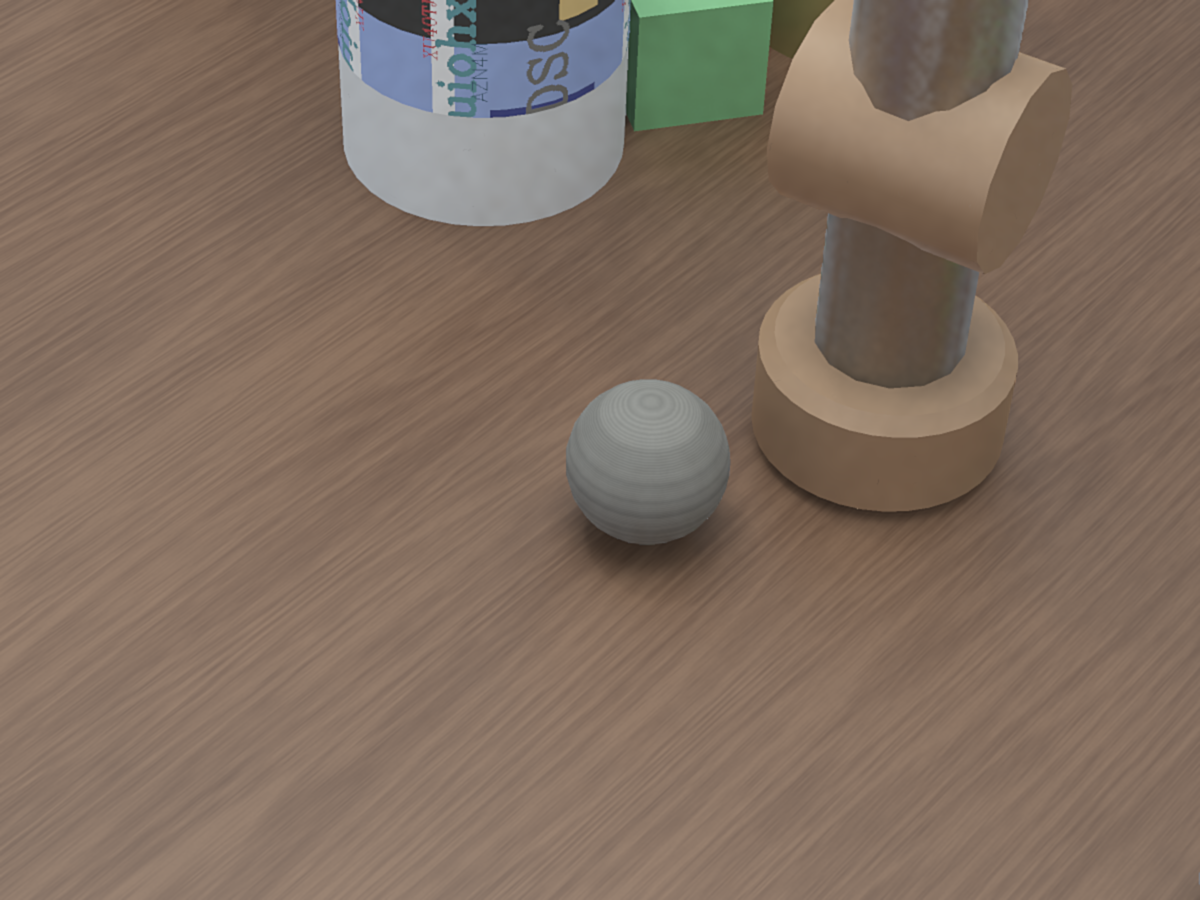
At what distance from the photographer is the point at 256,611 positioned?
2.057 ft

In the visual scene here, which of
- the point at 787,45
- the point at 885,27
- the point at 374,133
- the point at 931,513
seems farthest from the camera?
the point at 787,45

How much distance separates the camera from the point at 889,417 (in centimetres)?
63.5

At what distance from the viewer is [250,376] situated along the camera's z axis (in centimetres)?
69.1

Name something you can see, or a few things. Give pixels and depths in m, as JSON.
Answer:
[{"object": "ball", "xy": [647, 461], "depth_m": 0.618}]

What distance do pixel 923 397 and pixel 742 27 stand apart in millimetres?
173

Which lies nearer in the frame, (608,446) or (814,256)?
(608,446)

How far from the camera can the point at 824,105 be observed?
594mm

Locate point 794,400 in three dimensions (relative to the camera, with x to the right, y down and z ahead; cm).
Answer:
(5.1, -1.3, 64.4)

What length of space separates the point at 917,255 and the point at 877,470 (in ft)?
0.205

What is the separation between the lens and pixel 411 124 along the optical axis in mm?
722

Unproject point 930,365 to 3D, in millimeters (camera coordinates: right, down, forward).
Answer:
(86, -22, 640)

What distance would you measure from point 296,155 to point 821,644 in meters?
0.249

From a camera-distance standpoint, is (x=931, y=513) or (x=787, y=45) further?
(x=787, y=45)

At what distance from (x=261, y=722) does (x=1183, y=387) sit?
0.280m

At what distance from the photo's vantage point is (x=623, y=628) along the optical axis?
0.626 m

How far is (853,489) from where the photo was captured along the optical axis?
0.650 m

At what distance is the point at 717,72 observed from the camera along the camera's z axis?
30.37 inches
